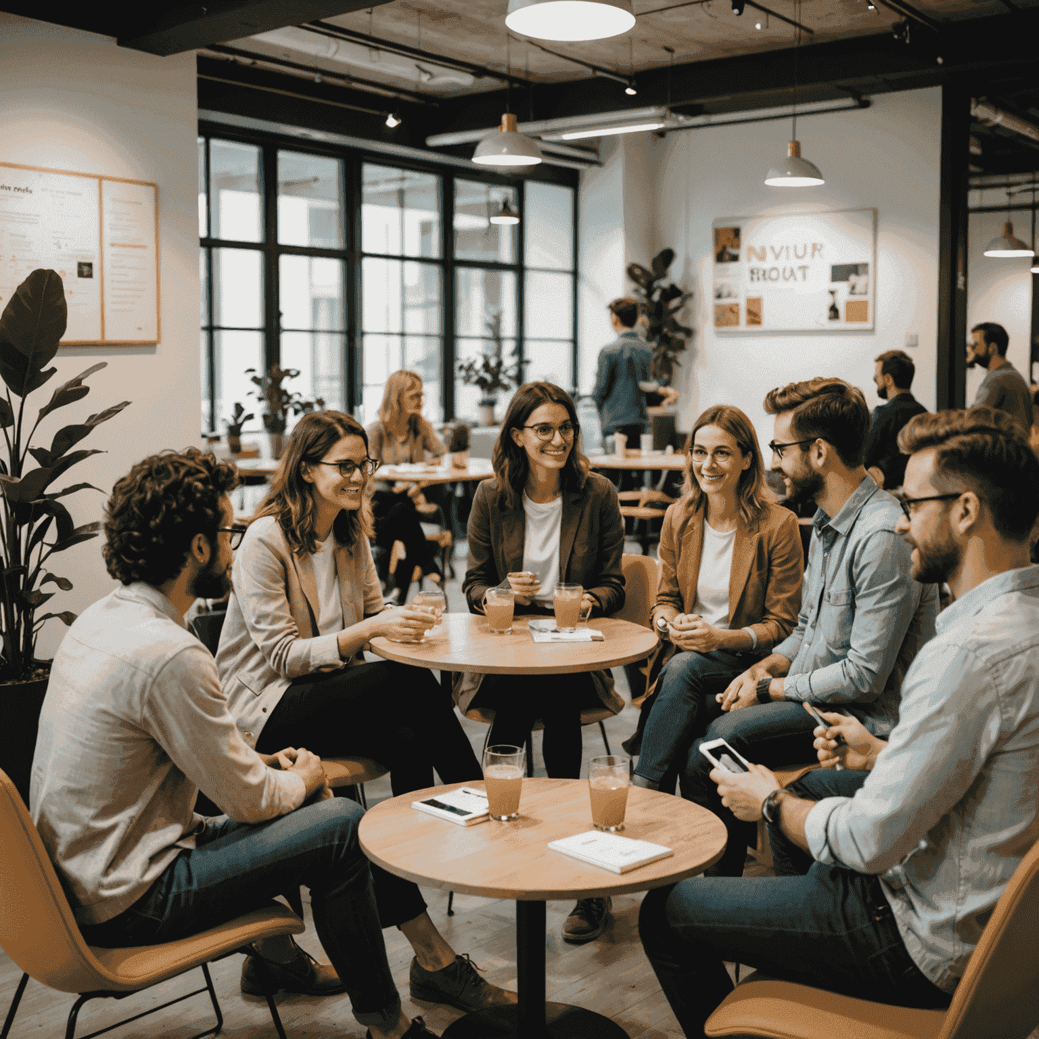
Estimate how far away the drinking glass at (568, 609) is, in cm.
290.4
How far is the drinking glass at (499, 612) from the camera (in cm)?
289.5
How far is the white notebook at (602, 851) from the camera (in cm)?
171.0
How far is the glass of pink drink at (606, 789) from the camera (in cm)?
181.3
